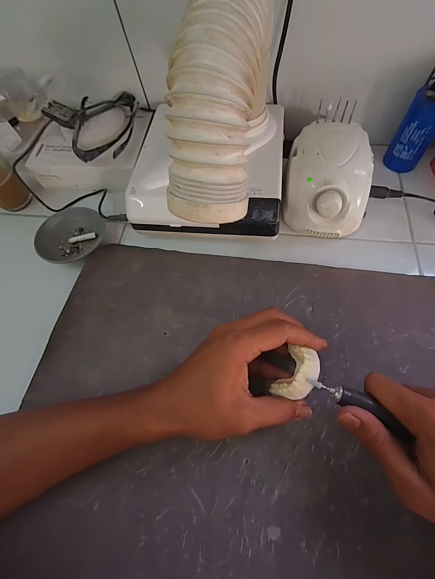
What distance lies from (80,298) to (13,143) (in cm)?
28.3

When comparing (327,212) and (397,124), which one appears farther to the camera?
(397,124)

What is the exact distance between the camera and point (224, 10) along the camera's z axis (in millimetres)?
149

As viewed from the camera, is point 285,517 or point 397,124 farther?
point 397,124

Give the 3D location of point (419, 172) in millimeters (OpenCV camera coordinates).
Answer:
(311, -180, 380)

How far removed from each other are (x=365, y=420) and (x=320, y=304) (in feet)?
0.448

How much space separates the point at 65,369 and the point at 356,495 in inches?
12.61

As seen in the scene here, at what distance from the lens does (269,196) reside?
308mm

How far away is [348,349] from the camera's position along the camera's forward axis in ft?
0.952

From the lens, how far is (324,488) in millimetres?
245

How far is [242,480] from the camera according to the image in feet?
0.839

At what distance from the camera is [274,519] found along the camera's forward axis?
0.242 m

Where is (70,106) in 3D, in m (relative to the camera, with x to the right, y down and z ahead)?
(-0.219, -0.279, 0.411)

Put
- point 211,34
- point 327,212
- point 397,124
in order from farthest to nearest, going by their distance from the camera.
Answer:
point 397,124, point 327,212, point 211,34

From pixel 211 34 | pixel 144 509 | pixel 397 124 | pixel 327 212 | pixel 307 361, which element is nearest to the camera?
pixel 211 34

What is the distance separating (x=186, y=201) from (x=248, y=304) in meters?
0.172

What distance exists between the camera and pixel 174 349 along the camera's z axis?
31.6cm

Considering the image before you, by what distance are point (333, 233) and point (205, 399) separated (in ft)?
0.842

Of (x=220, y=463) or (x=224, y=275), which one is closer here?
(x=220, y=463)

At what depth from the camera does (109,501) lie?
265mm

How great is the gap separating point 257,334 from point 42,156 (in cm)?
41.8

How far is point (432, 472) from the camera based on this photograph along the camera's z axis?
180 mm

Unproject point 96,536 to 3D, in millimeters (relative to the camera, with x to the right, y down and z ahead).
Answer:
(-105, 218, 256)
